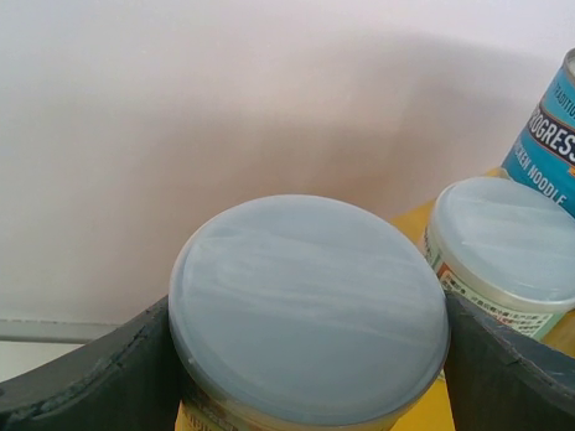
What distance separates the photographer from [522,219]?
0.621 ft

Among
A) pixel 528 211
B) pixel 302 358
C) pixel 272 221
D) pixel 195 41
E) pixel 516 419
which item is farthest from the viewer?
pixel 195 41

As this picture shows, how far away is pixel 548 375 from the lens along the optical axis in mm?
78

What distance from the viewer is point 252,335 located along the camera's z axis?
0.114m

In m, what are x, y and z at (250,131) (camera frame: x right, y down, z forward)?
(-0.030, -0.069, 0.410)

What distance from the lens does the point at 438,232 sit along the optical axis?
18.2 centimetres

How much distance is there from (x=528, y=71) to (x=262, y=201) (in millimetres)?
328

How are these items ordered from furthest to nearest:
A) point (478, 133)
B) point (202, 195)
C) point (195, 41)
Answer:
point (202, 195)
point (478, 133)
point (195, 41)

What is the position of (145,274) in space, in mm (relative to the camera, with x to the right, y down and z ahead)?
(-153, 64, 531)

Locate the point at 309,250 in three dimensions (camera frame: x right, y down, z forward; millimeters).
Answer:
(6, 10, 135)

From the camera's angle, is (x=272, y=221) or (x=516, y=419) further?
(x=272, y=221)

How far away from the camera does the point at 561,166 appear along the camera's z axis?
209 millimetres

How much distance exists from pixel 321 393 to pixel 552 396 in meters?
0.052

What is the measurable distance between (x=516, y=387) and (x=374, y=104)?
336mm

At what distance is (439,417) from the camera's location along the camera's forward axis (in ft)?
0.647

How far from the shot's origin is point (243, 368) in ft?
0.359

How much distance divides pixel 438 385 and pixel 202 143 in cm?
28.5

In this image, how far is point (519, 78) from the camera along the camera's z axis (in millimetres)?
385

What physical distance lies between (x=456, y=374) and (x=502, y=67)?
32.7 cm

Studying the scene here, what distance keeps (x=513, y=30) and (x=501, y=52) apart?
0.018 m

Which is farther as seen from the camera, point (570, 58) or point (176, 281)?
point (570, 58)

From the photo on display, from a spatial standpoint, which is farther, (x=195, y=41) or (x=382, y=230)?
(x=195, y=41)

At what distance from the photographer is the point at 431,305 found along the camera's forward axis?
0.129 meters
